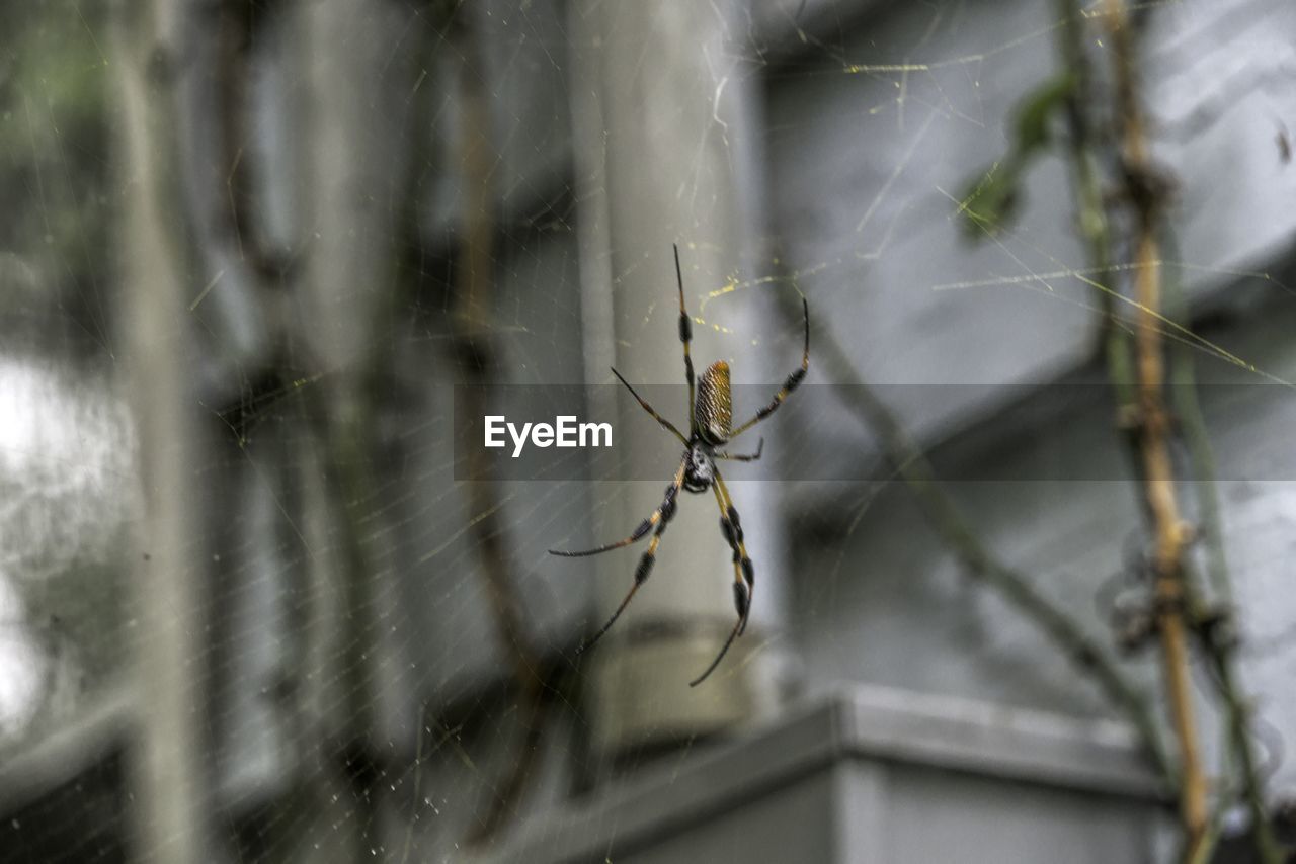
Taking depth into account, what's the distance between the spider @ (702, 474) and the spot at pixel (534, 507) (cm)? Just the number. 19.0
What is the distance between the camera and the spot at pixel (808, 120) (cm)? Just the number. 68.2
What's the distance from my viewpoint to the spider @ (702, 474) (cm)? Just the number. 48.0
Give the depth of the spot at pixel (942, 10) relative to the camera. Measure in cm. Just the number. 62.3
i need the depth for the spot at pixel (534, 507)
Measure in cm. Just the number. 66.4
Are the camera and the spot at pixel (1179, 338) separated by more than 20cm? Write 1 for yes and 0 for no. 1
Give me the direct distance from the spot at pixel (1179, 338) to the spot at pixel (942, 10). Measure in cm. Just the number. 12.8
